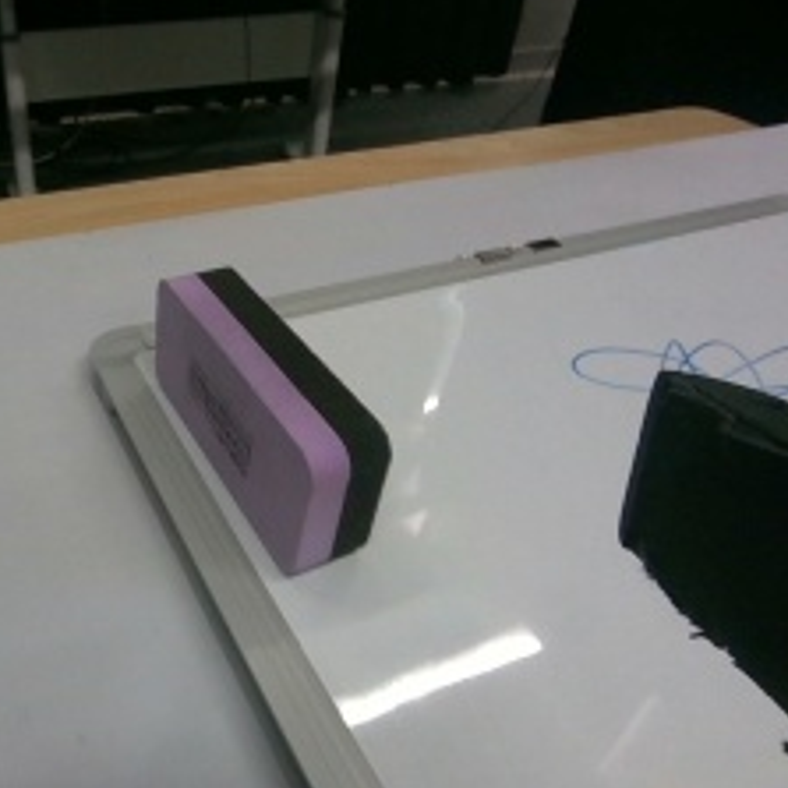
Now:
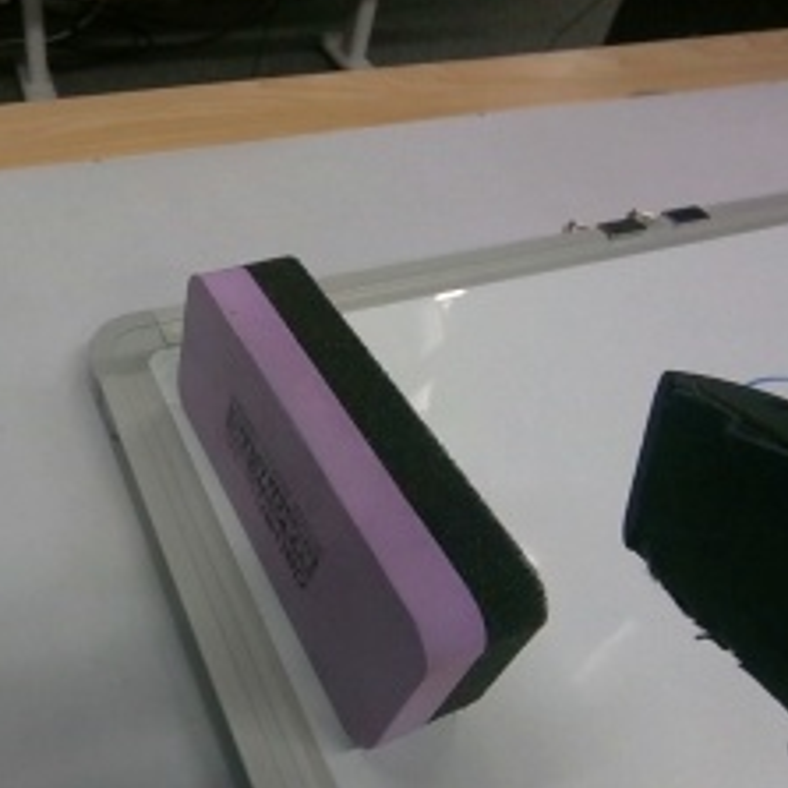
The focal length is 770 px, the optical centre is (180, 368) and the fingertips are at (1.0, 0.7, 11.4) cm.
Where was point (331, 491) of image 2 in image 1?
[253, 393]
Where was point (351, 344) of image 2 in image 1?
[268, 312]
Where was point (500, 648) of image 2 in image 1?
[364, 478]
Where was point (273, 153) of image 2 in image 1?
[226, 219]
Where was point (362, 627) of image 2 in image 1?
[277, 478]
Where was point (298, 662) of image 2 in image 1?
[245, 532]
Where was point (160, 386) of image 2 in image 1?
[144, 375]
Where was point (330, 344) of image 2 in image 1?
[253, 313]
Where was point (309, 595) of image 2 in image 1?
[248, 479]
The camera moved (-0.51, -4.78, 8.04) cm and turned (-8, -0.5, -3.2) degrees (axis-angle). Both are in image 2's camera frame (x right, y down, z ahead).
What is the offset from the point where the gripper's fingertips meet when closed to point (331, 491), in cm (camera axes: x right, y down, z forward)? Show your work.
Match in image 1: (253, 393)
Lens distortion: small
Corrected for the turn = (253, 393) rotated by (8, 0.5, 3.2) degrees = (262, 289)
Parallax in y = 289 - 491 = -202 px
Pixels from centre = 289 - 368 = -79 px
Depth = (focal length * move down - pixels from centre * move ahead) / parallax = (770 * (-4.78) - (-79) * 8.04) / (-202) = (-3680.6 - (-635.16)) / (-202) = -3045.44 / (-202) = 15.1 cm
Right of the camera = (x - centre x) * depth / focal length = (331 - 180) * 15.1 / 770 = 3.0 cm
Down from the camera = (y - centre y) * depth / focal length = (491 - 368) * 15.1 / 770 = 2.4 cm
From the fingertips = (right, down, depth) - fingertips = (3.0, 2.4, 15.1) - (1.0, 0.7, 11.4) = (2.0, 1.7, 3.7) cm
Between the fingers? no
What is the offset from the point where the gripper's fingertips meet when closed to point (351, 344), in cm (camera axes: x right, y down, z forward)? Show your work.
Match in image 1: (268, 312)
Lens distortion: small
Corrected for the turn = (268, 312) rotated by (8, 0.5, 3.2) degrees = (283, 207)
Parallax in y = 207 - 344 = -137 px
Pixels from centre = 207 - 368 = -161 px
Depth = (focal length * move down - pixels from centre * move ahead) / parallax = (770 * (-4.78) - (-161) * 8.04) / (-137) = (-3680.6 - (-1294.44)) / (-137) = -2386.16 / (-137) = 17.4 cm
Right of the camera = (x - centre x) * depth / focal length = (351 - 180) * 17.4 / 770 = 3.9 cm
Down from the camera = (y - centre y) * depth / focal length = (344 - 368) * 17.4 / 770 = -0.5 cm
From the fingertips = (right, down, depth) - fingertips = (3.9, -0.5, 17.4) - (1.0, 0.7, 11.4) = (2.9, -1.2, 6.0) cm
Between the fingers? no
